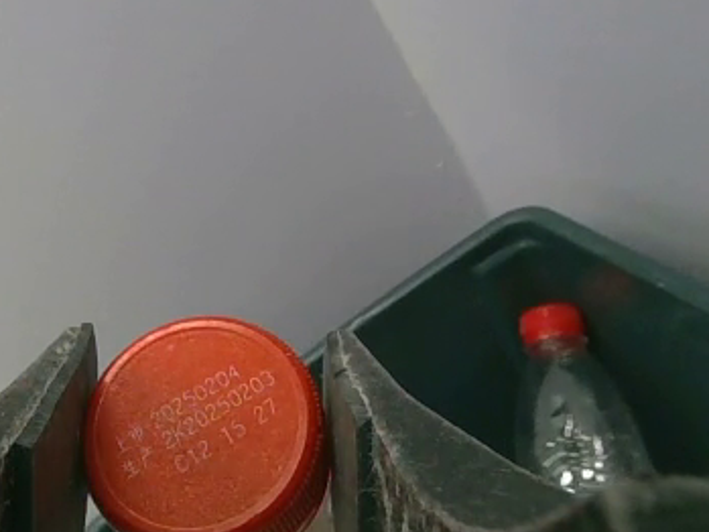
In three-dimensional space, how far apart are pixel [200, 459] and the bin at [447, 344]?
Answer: around 35.9 cm
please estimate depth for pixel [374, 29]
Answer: around 50.3 cm
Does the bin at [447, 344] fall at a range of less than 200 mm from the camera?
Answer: no
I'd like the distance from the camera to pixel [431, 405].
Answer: around 47.8 cm
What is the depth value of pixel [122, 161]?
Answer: around 45.3 cm
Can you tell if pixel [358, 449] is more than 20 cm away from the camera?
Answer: no
